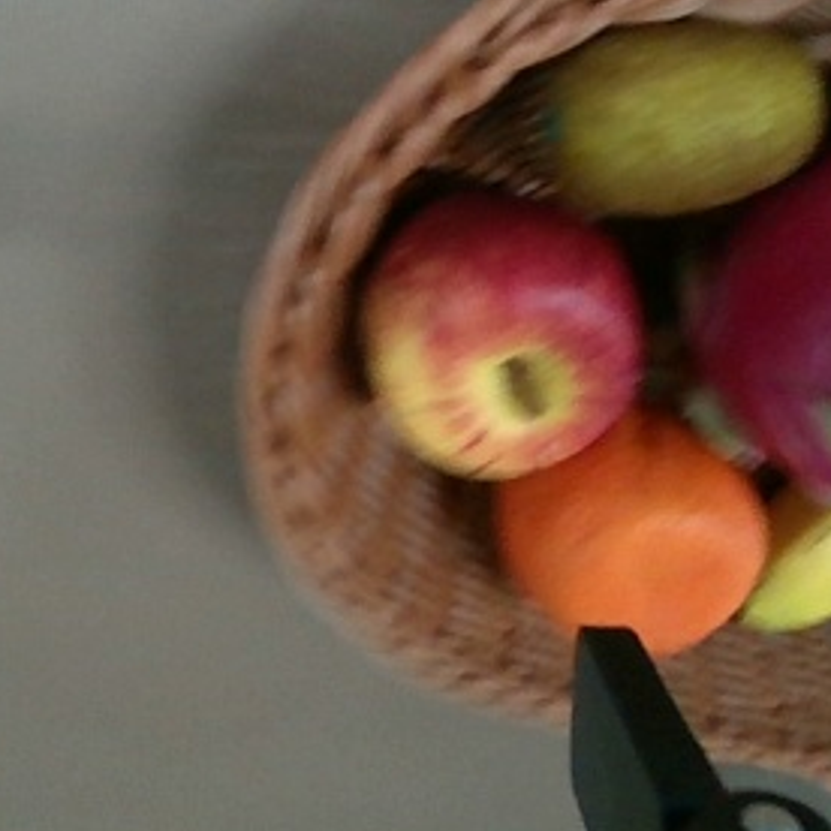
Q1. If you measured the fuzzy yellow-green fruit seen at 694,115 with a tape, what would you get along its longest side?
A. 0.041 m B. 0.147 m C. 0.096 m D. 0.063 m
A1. D

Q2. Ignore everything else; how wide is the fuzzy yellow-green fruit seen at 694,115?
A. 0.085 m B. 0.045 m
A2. B

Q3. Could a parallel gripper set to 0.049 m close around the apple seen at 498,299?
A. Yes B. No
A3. B

